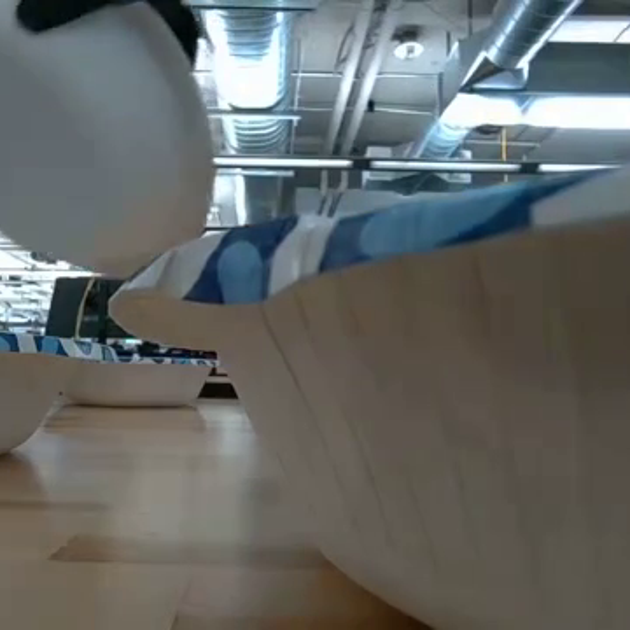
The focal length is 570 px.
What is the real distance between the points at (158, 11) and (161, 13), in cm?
0.3
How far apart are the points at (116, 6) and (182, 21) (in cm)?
7.4
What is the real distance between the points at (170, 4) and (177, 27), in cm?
5.3
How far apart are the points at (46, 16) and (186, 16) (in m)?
0.104
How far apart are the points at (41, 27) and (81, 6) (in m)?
0.019
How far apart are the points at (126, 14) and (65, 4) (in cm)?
3.2
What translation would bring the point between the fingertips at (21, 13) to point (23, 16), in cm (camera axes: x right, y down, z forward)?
0.1, 0.2, -0.1
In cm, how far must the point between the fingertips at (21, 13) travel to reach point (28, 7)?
0.5
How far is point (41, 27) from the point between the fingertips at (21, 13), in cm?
0.8
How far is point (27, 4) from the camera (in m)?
0.221
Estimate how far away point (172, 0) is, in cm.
26.3
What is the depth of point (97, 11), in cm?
24.0
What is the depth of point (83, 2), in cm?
23.1
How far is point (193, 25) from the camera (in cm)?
30.9
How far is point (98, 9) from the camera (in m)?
0.239
